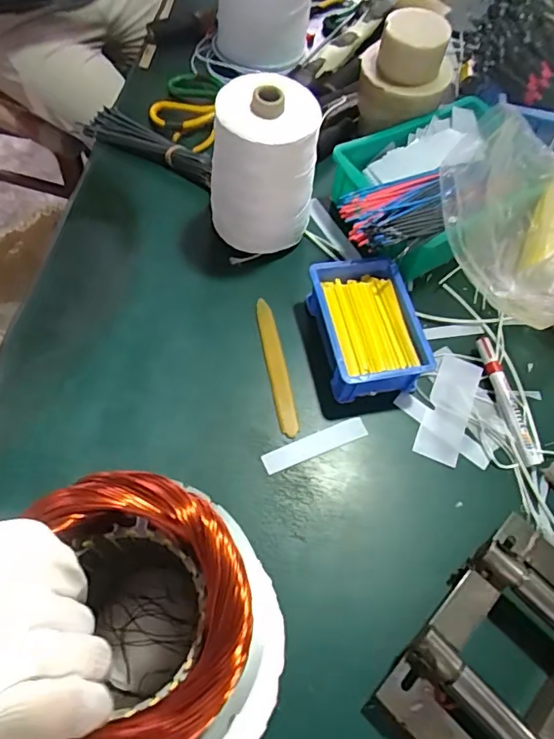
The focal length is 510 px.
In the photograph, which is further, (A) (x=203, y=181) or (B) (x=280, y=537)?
(A) (x=203, y=181)

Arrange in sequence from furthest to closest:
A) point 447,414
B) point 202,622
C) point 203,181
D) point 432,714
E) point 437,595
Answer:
1. point 203,181
2. point 447,414
3. point 437,595
4. point 432,714
5. point 202,622

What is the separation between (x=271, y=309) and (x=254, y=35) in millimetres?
467

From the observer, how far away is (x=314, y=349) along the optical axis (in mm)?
571

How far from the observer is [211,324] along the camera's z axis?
22.41 inches

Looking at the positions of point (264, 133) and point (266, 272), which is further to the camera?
point (266, 272)

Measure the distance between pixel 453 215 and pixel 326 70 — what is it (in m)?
0.42

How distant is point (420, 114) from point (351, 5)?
0.38 meters

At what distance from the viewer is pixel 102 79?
39.02 inches

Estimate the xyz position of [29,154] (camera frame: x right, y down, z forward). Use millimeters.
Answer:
(-833, -723, 1704)

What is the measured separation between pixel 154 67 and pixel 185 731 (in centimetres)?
84.8

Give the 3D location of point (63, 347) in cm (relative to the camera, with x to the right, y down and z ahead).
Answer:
(-22.8, -2.3, 54.1)

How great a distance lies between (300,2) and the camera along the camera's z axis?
689 mm

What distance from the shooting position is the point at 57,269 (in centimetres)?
57.7

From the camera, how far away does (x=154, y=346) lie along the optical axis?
21.74 inches

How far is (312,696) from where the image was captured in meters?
0.41

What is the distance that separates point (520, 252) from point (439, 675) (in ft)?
1.41

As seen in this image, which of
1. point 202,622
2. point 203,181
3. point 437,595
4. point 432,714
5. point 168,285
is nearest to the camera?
point 202,622

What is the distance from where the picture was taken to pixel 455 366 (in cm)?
55.5

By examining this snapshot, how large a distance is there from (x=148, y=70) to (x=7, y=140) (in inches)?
47.50

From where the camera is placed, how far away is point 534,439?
0.52 meters

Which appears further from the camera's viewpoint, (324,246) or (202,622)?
(324,246)

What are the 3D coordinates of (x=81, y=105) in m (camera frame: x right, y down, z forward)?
(-0.374, -0.506, 0.973)
